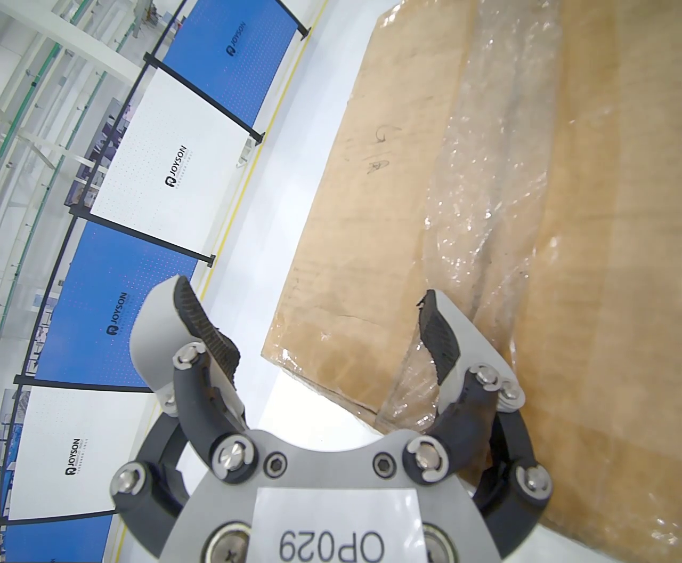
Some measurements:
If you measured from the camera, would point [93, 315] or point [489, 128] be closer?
point [489, 128]
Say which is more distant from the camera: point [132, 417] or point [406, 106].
point [132, 417]
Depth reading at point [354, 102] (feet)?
0.6
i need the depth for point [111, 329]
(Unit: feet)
7.3
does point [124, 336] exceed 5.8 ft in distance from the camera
yes
